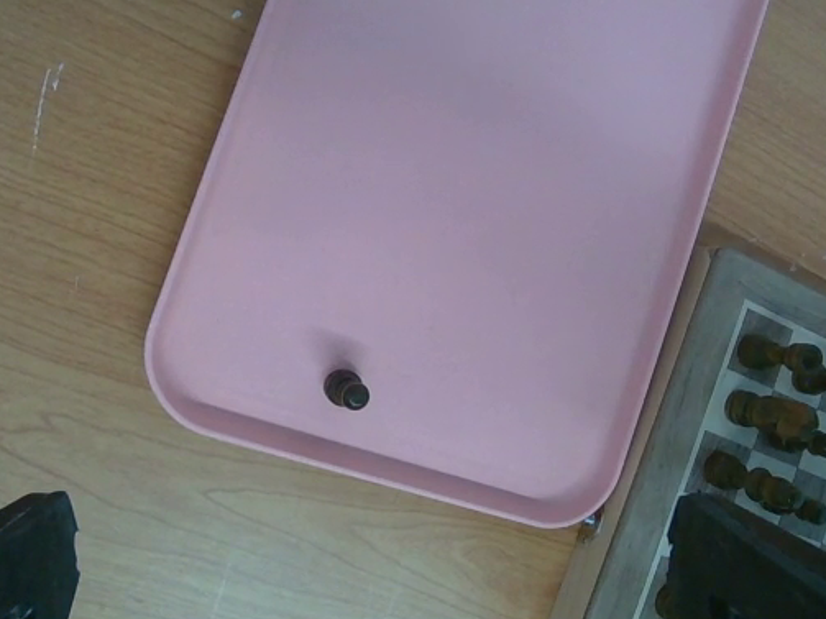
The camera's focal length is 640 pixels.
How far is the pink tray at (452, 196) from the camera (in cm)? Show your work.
Real size ≈ 22.1 cm
Edge pixels: (234, 97), (693, 240)
Apparent size = sqrt((693 - 234)^2 + (240 - 97)^2) = 481 px
Depth = focal length * real size / apparent size = 640 * 22.1 / 481 = 29.4 cm
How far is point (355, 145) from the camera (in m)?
0.27
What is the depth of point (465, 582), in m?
0.29
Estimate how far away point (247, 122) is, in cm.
25.9
